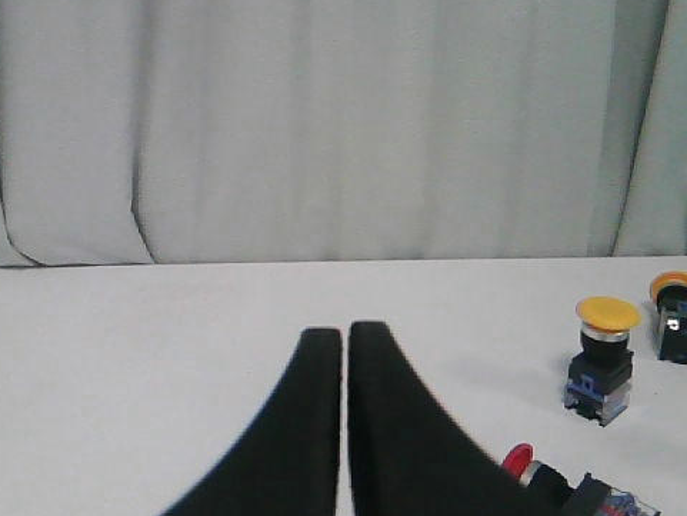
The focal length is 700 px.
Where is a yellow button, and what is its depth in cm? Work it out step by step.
Pixel: (610, 315)
Opposite edges: (579, 314), (639, 314)
Size in pixels = 639 - 579 = 60 px
Real size ≈ 3.7 cm
Depth = focal length · real size / size in pixels = 700 · 3.7 / 60 = 43.2 cm
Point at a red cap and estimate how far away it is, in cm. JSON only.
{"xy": [519, 458], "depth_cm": 38.1}
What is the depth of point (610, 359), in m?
0.45
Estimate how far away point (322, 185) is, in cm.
65.4
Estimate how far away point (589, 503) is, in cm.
35.7
